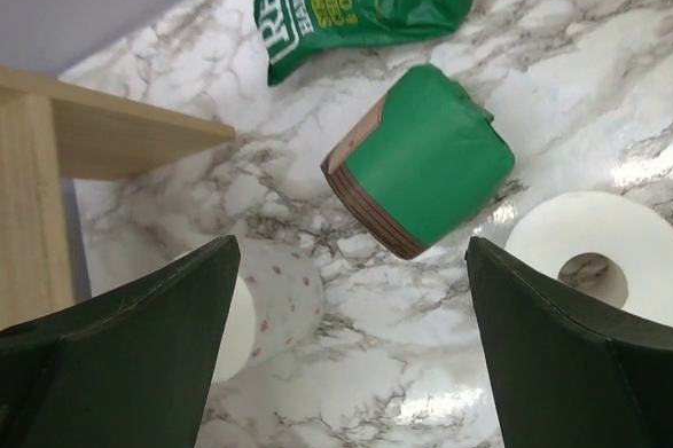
If the arm picks up the green-wrapped paper towel roll located at (424, 160) and sets it down on the white roll located at (654, 275), is its sideways motion in the image leftward?
no
To slide the white roll located at (654, 275) to the horizontal centre of the photo, which way should it move, left or right?
left
To close the sideways distance to the green-wrapped paper towel roll located at (424, 160), should the arm shift right or left as seen by the wrist camera?
right
